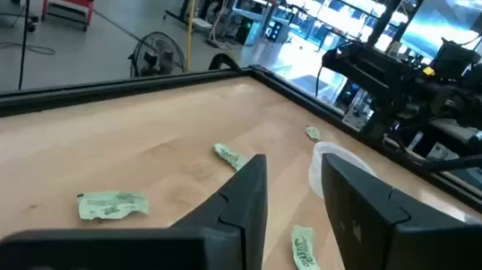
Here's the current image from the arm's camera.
Prompt: Is the green packet at [100, 204] found on the right side of the jaws from the camera's view?
Response: No

Prompt: Gripper-frame vertical error to the green packet at [100, 204]?
Response: 11.0 cm down

Prompt: From the fingertips, how far forward (along the gripper axis) is the green packet at [100, 204]?
Response: ~11.6 cm

